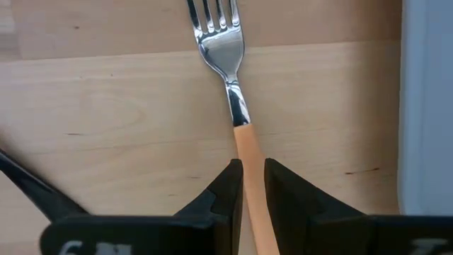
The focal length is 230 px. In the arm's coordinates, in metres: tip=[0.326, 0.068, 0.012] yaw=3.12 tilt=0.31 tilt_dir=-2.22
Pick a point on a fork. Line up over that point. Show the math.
Fork: pixel (237, 106)
Where the gripper would land: (237, 157)
Gap right in the picture ≈ -0.002 m
Gap up in the picture ≈ 0.030 m
Picture right, in the arm's axes = (cos(yaw), sin(yaw)) = (cos(3.12), sin(3.12)) = (-1.000, 0.022)
Picture up, in the arm's axes = (-sin(yaw), cos(yaw)) = (-0.022, -1.000)
Move = gap right × picture right + gap up × picture up = -0.002 × (-1.000, 0.022) + 0.030 × (-0.022, -1.000) = (0.001, -0.030) m
Target = tip + move = (0.326, 0.068) + (0.001, -0.030) = (0.327, 0.038) m
Distance to move = √(0.001² + (-0.030)²) = 0.030 m
Lined up to begin with (within 0.02 m)? 0.030 ≥ 0.02, so no
